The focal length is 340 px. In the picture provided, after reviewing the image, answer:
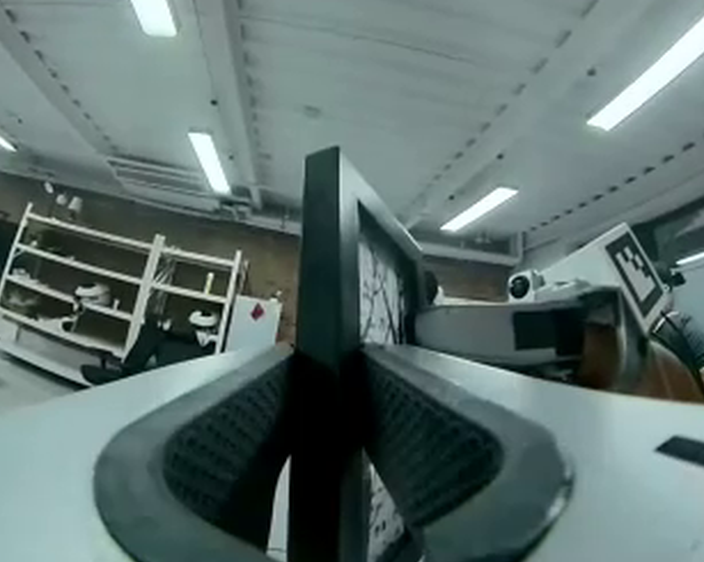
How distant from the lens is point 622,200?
3286 millimetres

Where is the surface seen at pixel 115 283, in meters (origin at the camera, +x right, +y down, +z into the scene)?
(-2.903, 0.167, 3.831)

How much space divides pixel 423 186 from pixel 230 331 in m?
2.687

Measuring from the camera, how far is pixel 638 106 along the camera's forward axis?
1.478 metres

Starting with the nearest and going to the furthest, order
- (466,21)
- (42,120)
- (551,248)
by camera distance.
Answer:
(466,21) < (42,120) < (551,248)

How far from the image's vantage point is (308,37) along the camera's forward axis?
1.718 m

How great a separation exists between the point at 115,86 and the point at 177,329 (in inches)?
105.41

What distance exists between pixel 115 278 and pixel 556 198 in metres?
5.240

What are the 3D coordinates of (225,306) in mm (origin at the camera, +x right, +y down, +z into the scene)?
(-1425, 328, 3892)

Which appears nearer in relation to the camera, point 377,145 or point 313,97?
point 313,97

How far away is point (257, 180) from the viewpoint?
12.455ft

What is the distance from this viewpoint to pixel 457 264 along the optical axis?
15.958 feet

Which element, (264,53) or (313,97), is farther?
(313,97)

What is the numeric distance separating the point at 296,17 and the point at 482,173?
7.667 ft

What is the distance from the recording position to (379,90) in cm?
216.5

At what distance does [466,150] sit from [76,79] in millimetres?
3626

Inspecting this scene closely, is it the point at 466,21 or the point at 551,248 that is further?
the point at 551,248

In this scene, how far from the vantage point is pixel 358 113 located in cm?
246.6

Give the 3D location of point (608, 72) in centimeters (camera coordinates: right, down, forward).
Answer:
(169.0, -120.0, 168.0)

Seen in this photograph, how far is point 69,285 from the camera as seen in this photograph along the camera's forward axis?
12.017 feet

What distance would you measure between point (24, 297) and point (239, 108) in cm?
384.4

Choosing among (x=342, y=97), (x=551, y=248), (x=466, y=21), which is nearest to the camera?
(x=466, y=21)

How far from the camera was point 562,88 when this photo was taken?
1.664m
